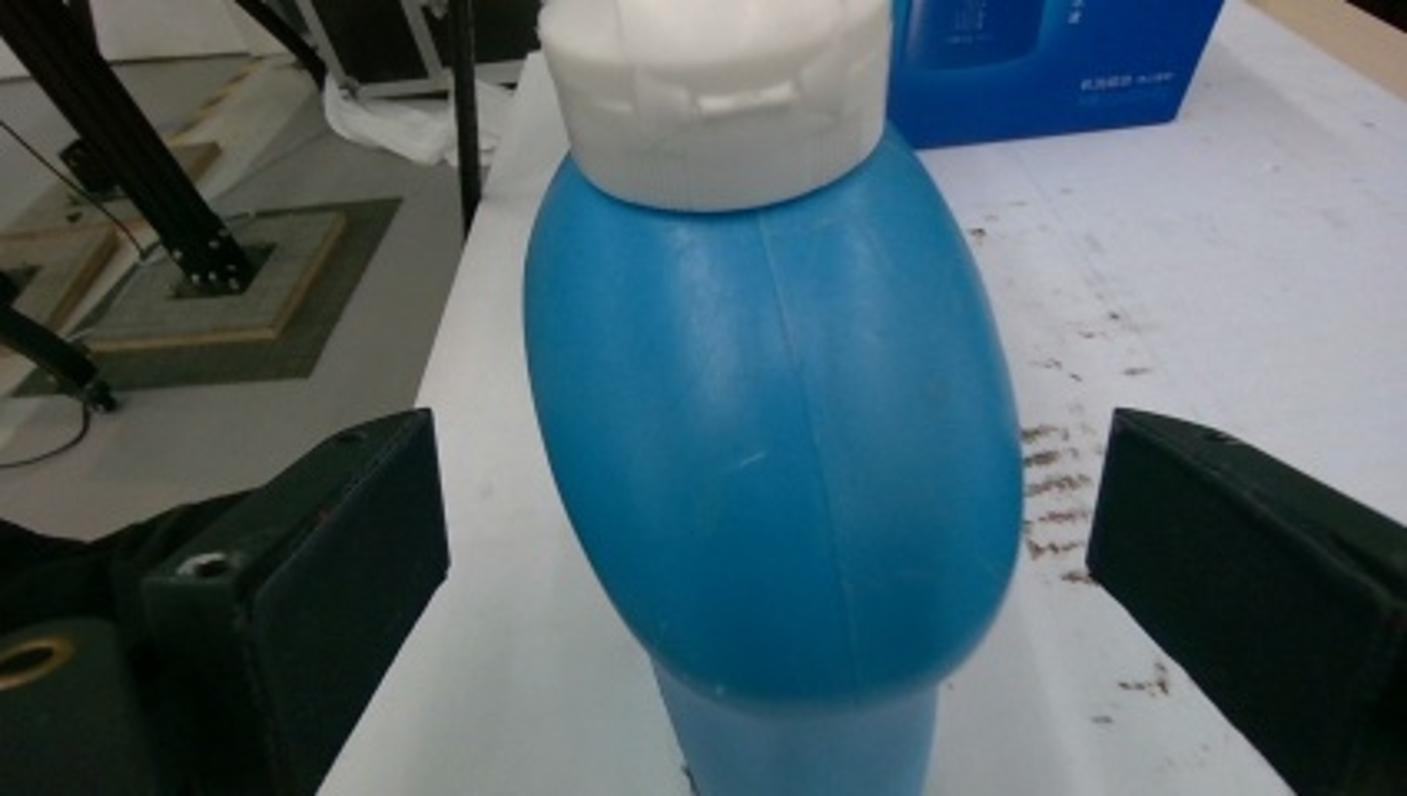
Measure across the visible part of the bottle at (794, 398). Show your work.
True size ~ 4.8 cm
Edge pixels: (535, 398), (1013, 398)
Size in the image = 1013 - 535 = 478 px
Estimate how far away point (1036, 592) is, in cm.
21.9
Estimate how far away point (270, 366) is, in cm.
137.5
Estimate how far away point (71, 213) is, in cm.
183.1
